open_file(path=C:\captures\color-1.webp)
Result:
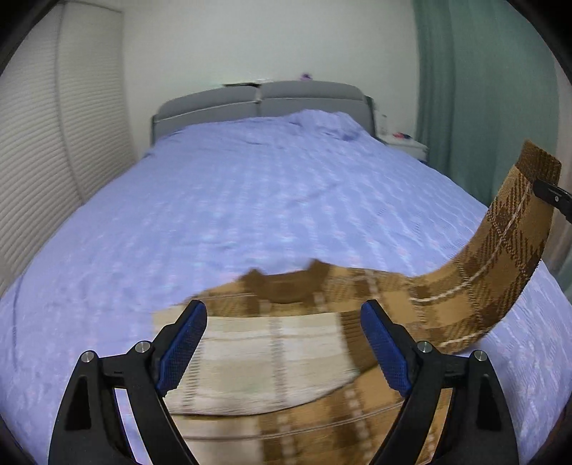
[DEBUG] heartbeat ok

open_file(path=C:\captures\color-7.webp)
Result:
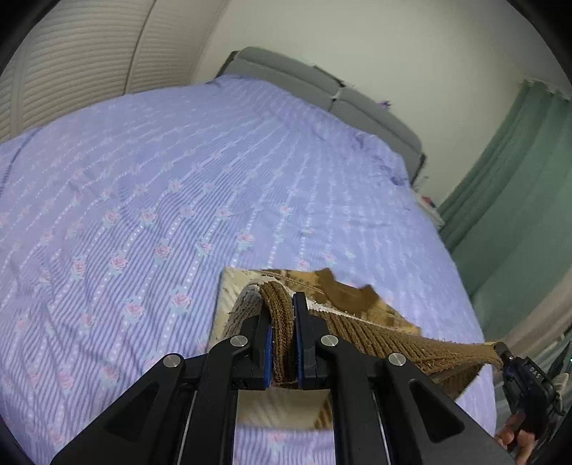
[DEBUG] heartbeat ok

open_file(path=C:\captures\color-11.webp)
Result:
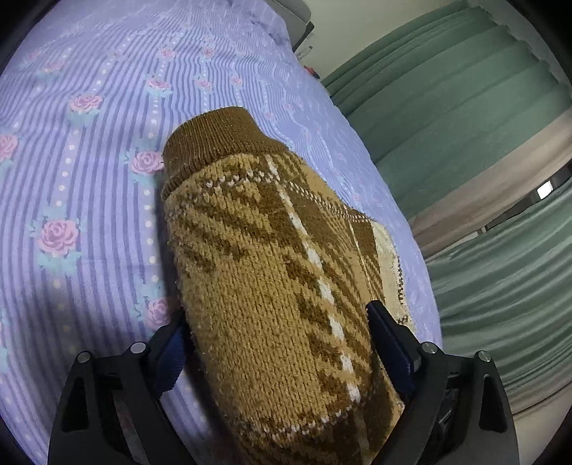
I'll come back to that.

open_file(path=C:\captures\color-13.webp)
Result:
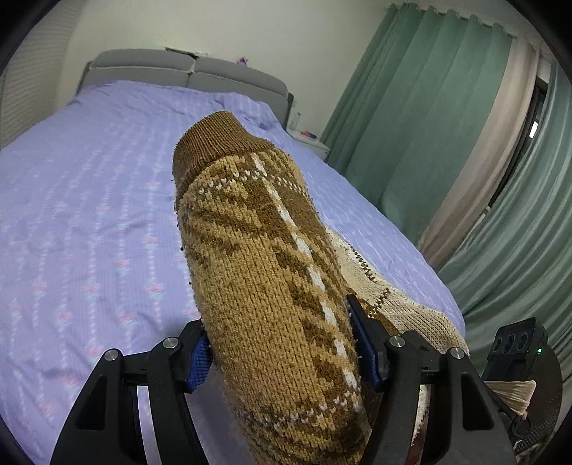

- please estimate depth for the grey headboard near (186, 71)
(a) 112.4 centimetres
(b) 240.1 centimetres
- a
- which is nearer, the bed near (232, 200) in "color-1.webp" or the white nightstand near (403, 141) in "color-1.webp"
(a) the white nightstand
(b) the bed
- b
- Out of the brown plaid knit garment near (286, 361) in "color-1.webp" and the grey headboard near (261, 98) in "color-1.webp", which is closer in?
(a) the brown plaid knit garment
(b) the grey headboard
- a
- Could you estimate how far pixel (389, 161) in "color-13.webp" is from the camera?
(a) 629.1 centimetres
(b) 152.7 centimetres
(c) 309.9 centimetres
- b
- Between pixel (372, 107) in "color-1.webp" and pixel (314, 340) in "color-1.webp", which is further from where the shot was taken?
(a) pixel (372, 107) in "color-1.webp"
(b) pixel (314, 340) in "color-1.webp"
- a
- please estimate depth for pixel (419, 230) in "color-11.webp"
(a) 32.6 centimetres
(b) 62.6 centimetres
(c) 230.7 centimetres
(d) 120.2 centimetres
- d
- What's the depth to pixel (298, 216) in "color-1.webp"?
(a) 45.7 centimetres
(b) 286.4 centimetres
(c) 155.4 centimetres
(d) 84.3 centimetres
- a
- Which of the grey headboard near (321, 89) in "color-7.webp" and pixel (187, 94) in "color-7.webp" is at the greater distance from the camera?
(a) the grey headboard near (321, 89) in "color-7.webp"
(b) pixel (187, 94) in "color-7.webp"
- a
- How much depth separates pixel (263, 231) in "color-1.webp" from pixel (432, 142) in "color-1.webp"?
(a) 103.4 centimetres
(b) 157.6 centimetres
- a
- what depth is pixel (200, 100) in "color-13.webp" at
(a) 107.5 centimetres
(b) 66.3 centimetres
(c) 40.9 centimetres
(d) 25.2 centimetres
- a
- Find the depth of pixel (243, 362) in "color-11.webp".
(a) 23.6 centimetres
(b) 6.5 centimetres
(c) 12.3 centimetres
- b
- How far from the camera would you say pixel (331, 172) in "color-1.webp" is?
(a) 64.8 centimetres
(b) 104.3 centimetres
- a
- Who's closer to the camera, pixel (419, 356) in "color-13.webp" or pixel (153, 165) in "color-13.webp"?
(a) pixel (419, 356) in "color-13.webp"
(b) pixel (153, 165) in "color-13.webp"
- a
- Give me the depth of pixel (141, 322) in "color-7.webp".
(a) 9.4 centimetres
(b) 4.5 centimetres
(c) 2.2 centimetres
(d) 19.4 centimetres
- d
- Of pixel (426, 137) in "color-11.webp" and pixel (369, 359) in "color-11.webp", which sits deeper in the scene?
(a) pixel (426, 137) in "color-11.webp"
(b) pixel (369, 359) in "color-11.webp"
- a
